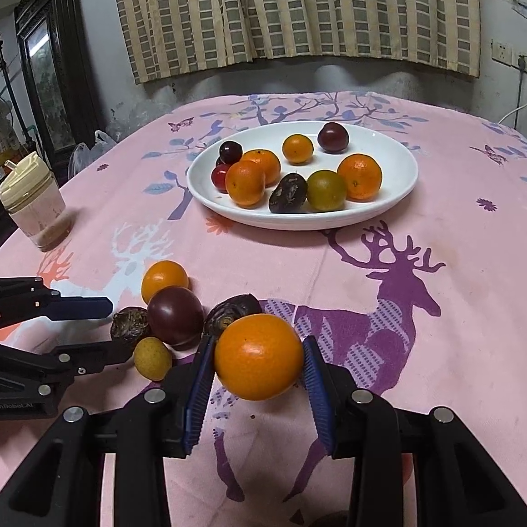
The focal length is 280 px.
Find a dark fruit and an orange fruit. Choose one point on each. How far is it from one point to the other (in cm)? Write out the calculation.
Dark fruit: pixel (289, 196), depth ≈ 22.2 cm
Orange fruit: pixel (258, 352), depth ≈ 10.3 cm
Offset in the image plane ≈ 9.6 cm
Depth offset = 22.2 - 10.3 = 11.9 cm
Total distance = √(offset in the image plane² + depth offset²) = √(9.6² + 11.9²) = 15.3 cm
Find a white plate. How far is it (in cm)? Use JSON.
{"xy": [400, 171], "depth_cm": 25.9}
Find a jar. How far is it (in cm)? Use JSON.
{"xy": [29, 193], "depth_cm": 24.3}
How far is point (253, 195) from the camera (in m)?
0.250
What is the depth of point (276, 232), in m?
0.243
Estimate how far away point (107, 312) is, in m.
0.198
